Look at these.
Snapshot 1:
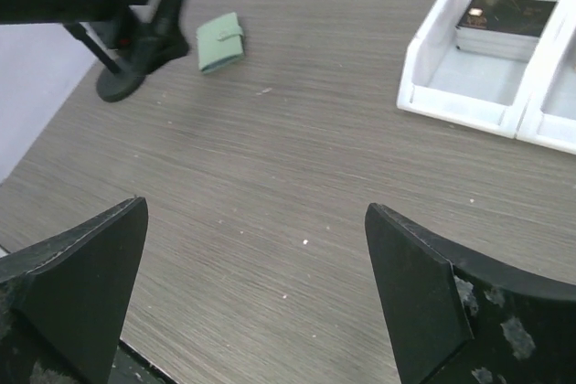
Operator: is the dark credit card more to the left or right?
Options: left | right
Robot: right
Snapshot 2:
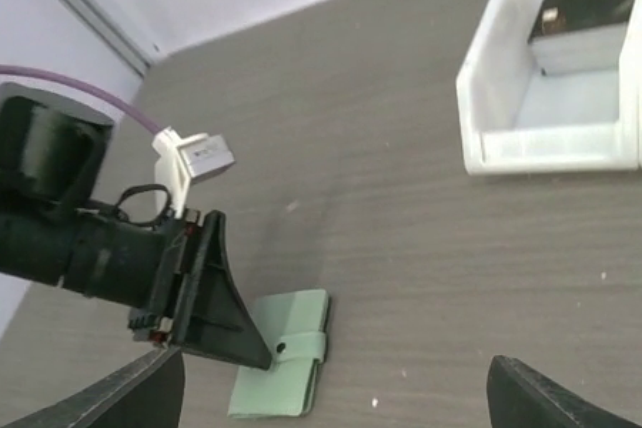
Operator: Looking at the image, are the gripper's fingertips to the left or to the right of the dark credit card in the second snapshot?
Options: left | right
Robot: left
